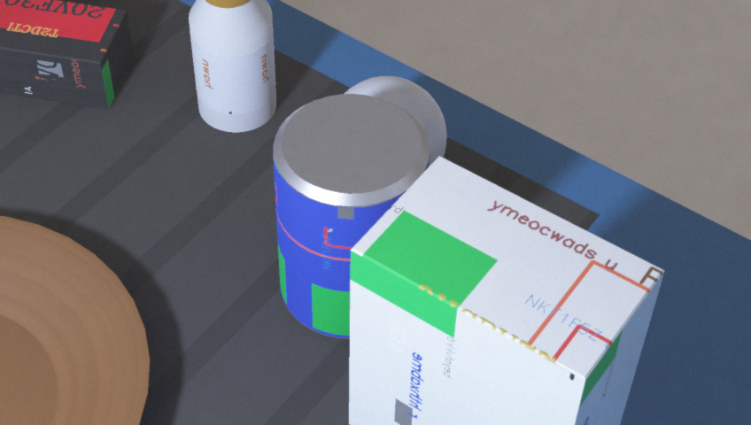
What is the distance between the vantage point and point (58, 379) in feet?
2.158

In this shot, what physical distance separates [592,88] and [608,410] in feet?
5.168

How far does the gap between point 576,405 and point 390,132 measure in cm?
19.1

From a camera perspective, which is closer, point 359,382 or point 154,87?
point 359,382

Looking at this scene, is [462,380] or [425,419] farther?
[425,419]

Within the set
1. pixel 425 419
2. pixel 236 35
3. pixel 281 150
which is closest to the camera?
pixel 425 419

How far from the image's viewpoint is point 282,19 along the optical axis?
0.850 m

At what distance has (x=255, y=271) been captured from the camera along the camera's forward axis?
711mm

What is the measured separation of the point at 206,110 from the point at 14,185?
0.118 metres

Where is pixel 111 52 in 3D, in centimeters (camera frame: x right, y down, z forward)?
(-15.5, -9.4, 77.9)

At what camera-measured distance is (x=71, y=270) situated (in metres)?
0.685

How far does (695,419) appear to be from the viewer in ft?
2.150

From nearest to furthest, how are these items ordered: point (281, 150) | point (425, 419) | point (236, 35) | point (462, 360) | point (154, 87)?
point (462, 360)
point (425, 419)
point (281, 150)
point (236, 35)
point (154, 87)

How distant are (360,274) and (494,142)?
0.281 m

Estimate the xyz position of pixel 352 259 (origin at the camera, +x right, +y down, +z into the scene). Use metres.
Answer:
(-0.009, 0.018, 0.515)

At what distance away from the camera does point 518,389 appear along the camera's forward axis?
19.77 inches

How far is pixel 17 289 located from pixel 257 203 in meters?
0.140

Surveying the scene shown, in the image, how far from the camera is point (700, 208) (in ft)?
6.275

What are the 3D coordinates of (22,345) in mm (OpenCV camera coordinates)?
(-179, 68, 671)

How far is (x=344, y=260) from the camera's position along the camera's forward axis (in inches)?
24.84

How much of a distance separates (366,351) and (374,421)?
4.9cm

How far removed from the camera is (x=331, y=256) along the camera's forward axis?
630 mm

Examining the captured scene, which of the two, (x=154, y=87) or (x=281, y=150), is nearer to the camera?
(x=281, y=150)
